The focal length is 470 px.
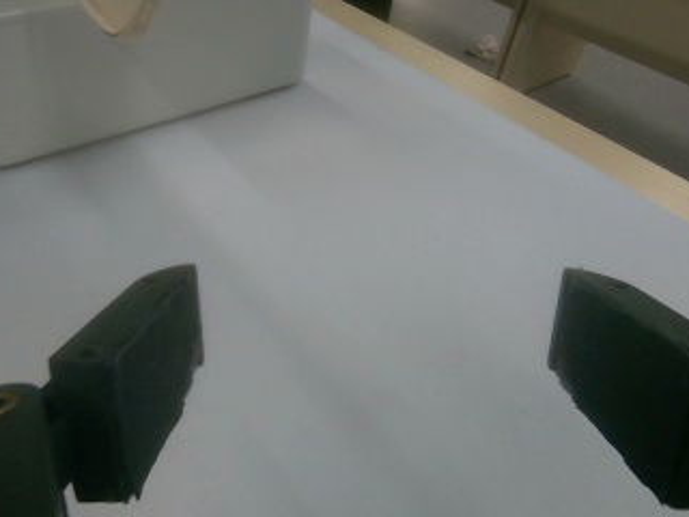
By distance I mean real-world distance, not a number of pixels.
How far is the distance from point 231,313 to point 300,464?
0.283ft

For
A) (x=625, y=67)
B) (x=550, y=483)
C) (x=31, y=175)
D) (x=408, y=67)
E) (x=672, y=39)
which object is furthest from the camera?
(x=625, y=67)

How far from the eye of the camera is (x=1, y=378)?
207mm

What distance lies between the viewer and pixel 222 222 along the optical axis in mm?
289

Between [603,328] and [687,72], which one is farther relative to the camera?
[687,72]

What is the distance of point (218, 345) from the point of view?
0.231 m

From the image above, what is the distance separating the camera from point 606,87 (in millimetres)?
2118

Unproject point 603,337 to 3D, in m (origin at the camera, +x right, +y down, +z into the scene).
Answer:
(0.045, 0.014, 0.082)

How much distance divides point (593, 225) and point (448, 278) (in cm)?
12.2

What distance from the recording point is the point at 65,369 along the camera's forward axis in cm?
6.3

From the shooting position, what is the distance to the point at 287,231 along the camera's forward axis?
0.953 ft

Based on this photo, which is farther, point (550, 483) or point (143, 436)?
point (550, 483)

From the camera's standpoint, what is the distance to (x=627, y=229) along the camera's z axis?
32.1cm

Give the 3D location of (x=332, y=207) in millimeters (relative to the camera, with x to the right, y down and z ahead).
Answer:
(-8, -33, 309)

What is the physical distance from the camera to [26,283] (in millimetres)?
243

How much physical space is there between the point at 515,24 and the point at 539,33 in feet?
0.488

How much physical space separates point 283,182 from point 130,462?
268 millimetres

